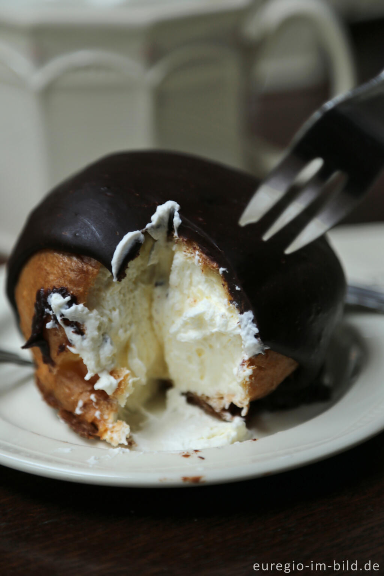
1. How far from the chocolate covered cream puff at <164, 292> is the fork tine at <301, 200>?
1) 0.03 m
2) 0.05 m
2) 0.05 m
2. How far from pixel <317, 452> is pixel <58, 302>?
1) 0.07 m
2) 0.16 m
1) 0.07 m
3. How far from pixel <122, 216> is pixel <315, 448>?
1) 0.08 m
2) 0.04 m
1) 0.08 m
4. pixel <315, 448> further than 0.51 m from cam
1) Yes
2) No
2) No
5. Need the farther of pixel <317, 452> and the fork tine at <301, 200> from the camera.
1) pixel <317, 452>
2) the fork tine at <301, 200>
2) the fork tine at <301, 200>
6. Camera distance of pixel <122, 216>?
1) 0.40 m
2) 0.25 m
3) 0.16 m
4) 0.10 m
2) 0.25 m
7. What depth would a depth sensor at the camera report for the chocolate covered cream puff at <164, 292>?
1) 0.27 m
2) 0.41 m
1) 0.27 m
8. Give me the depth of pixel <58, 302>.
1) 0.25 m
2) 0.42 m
1) 0.25 m
